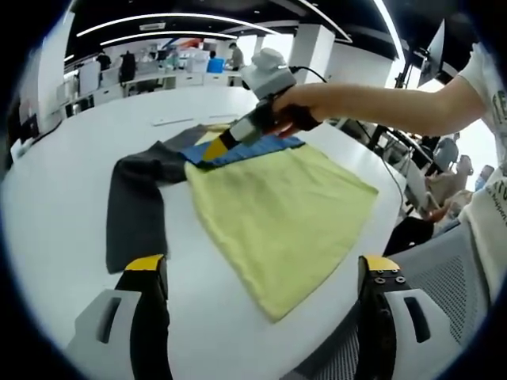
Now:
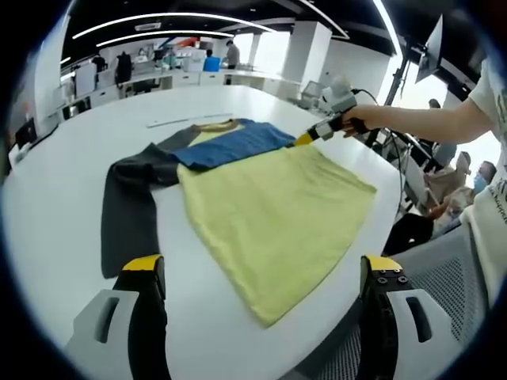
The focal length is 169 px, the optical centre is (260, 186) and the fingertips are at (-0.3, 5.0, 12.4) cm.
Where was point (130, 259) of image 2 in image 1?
[132, 258]
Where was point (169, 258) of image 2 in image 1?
[177, 253]
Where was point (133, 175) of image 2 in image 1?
[140, 171]
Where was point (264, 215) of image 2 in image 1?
[271, 213]
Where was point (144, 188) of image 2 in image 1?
[151, 185]
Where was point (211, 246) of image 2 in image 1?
[220, 242]
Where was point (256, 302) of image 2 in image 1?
[263, 297]
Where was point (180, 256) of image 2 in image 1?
[188, 251]
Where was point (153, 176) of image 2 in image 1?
[160, 173]
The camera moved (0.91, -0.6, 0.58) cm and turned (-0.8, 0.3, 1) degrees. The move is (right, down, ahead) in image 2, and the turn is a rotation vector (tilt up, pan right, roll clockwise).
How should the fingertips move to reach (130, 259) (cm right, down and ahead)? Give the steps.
Same point in image 1: (132, 258)
Lens distortion: too large to triangulate
Depth by eye ≈ 13.9 cm
Right of the camera ≈ -15.4 cm
Down from the camera ≈ 8.5 cm
Offset = (right, down, depth) − fingertips = (-15.4, 8.5, 13.9) − (-0.3, 5.0, 12.4) = (-15.1, 3.5, 1.5) cm
Between the fingers? no
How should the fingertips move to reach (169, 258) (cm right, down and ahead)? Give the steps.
Same point in image 1: (177, 253)
Lens distortion: too large to triangulate
Depth by eye ≈ 15.8 cm
Right of the camera ≈ -10.3 cm
Down from the camera ≈ 8.1 cm
Offset = (right, down, depth) − fingertips = (-10.3, 8.1, 15.8) − (-0.3, 5.0, 12.4) = (-10.0, 3.1, 3.4) cm
Between the fingers? no
